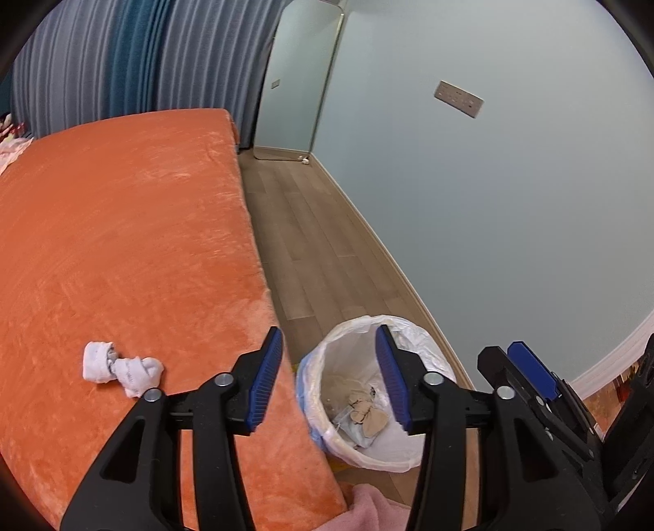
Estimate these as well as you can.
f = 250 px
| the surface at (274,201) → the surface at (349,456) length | 56 inches |
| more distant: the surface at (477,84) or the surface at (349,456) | the surface at (477,84) |
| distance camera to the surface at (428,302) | 44 inches |
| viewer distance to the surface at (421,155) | 40 inches |
